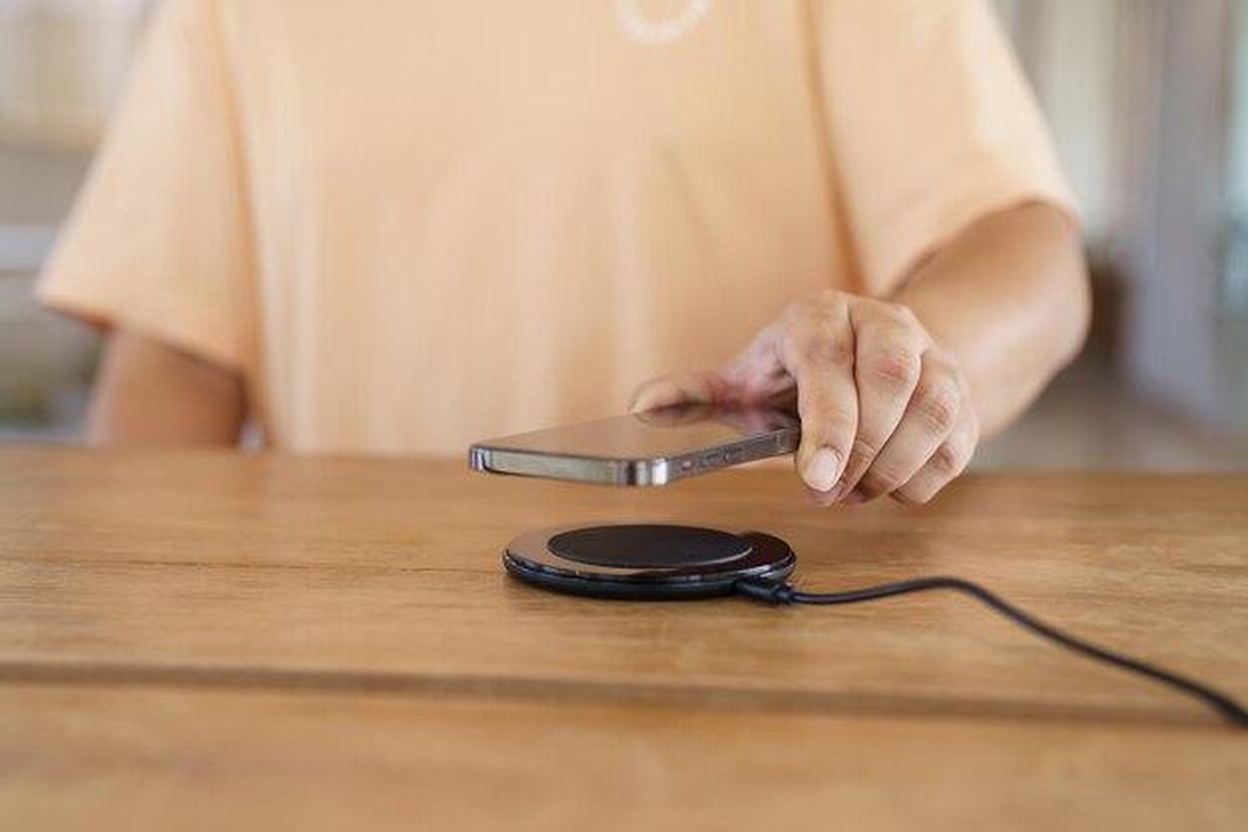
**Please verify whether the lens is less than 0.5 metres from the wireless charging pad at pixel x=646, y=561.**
no

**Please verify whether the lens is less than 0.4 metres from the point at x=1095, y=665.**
no

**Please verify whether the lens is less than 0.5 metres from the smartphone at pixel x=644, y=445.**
no

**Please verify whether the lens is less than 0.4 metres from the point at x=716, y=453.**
no

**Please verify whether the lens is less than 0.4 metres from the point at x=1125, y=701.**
no

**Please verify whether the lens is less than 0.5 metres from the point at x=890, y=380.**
no

